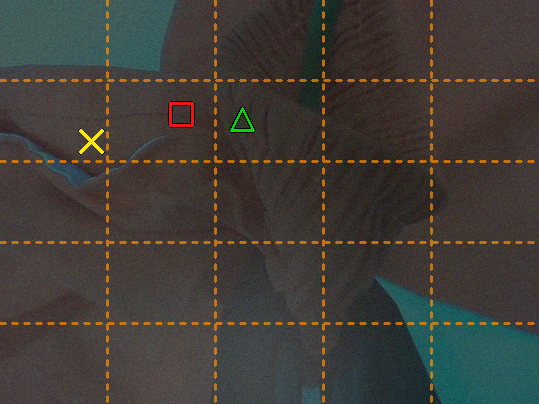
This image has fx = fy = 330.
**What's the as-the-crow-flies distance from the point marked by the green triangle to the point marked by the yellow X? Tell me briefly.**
Around 2.3 inches.

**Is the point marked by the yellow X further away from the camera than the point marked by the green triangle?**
Yes

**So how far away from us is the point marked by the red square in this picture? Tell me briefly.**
I'd estimate 3.5 inches.

